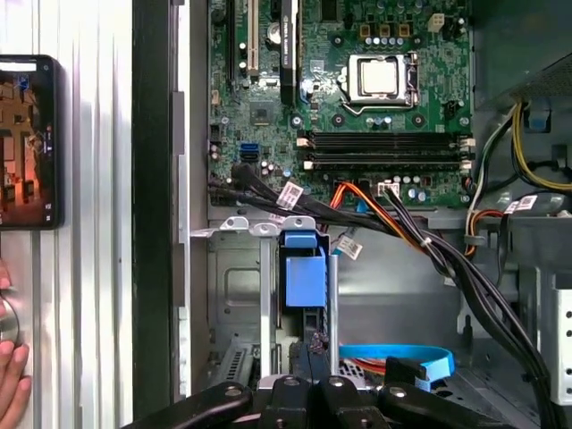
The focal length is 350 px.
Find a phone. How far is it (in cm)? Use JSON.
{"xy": [28, 142], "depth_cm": 33.1}
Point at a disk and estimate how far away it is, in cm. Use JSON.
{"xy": [311, 323], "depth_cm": 19.4}
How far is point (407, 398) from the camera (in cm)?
10.6
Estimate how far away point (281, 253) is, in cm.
19.2
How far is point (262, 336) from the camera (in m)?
0.190
